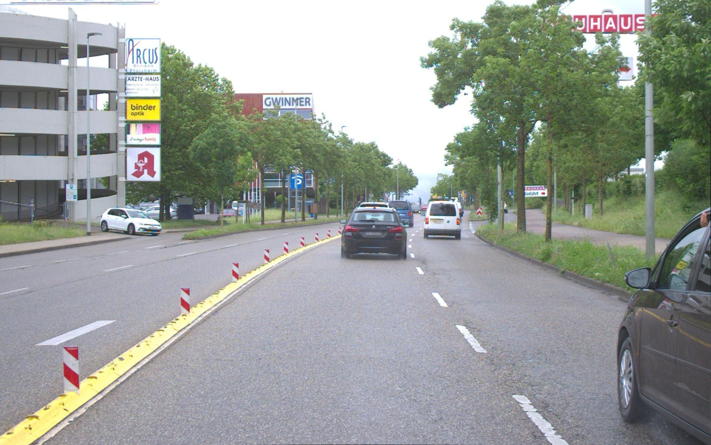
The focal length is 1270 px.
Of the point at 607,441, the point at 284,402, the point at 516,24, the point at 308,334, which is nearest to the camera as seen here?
the point at 607,441

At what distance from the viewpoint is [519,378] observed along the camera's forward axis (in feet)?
37.5

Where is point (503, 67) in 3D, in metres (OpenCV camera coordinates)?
(4.83, -4.79, 40.71)

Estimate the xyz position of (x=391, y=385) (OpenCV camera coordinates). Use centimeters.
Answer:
(33, 144, 1100)

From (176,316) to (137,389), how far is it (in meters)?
6.84

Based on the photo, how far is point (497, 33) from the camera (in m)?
49.5

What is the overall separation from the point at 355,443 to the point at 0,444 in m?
2.26

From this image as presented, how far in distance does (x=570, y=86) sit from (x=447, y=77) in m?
10.6

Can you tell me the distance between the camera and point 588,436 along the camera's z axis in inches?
342

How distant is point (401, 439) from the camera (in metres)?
8.41

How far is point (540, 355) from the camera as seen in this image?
13.0m

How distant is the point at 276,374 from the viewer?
1150 cm

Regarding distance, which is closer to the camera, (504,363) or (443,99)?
(504,363)

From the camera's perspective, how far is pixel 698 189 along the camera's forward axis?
58255 mm

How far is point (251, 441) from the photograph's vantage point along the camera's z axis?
26.8 feet

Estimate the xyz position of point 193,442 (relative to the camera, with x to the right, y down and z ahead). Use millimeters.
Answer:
(-1023, 1429, 8137)

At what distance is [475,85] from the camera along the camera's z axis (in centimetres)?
4790

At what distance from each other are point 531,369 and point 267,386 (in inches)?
111

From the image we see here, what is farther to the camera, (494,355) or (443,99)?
(443,99)

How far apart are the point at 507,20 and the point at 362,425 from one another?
40.7 m

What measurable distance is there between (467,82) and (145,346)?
3602 cm

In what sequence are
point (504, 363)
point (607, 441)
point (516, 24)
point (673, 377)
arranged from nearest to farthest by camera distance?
point (673, 377), point (607, 441), point (504, 363), point (516, 24)

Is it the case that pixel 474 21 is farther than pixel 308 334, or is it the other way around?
pixel 474 21
